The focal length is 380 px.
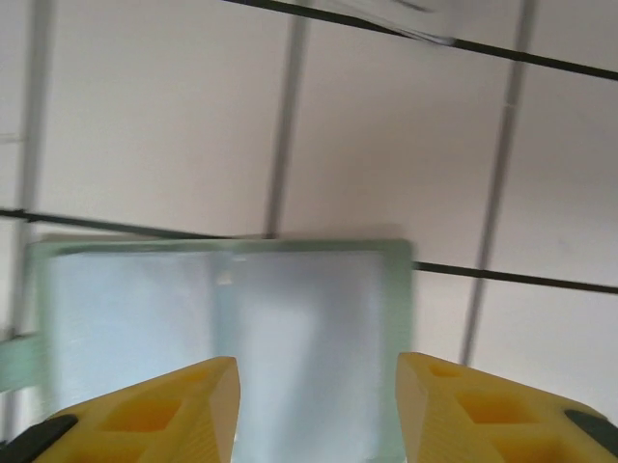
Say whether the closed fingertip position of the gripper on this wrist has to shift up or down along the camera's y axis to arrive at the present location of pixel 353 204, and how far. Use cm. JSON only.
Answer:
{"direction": "up", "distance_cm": 4.8}

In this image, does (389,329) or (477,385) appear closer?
(477,385)

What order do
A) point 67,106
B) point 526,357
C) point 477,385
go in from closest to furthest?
point 477,385 → point 67,106 → point 526,357

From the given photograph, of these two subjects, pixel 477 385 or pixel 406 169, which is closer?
pixel 477 385

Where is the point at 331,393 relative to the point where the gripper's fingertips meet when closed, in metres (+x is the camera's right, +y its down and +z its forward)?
(0.008, 0.035, 0.075)

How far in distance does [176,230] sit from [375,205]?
0.087 metres

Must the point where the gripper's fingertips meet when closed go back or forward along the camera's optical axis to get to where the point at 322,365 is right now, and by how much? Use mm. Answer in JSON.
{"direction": "forward", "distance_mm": 74}

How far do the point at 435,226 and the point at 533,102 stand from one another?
72 mm

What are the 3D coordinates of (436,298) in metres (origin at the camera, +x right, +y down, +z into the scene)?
(0.060, 0.029, 0.177)

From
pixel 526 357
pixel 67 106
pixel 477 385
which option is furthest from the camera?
pixel 526 357

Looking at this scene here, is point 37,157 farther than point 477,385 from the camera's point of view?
Yes

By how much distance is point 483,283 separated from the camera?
0.586ft

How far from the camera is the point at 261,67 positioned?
15.9 cm

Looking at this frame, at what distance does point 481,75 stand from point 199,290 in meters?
0.156

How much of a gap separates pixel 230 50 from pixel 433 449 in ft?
0.508

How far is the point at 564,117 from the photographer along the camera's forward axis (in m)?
0.175

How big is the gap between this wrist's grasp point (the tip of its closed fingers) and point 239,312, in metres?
0.075

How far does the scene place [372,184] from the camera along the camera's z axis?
168 millimetres

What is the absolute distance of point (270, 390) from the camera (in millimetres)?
165

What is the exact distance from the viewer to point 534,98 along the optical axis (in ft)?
0.566

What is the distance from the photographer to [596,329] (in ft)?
0.616

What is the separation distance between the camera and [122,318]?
0.161 m

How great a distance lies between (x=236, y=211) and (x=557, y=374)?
176mm

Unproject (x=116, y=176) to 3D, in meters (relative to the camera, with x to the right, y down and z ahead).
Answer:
(-0.079, -0.025, 0.157)

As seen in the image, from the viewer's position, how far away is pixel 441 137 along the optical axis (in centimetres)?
17.0

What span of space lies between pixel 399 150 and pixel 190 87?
0.092 meters

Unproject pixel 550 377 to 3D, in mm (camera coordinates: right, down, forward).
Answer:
(120, 71, 187)
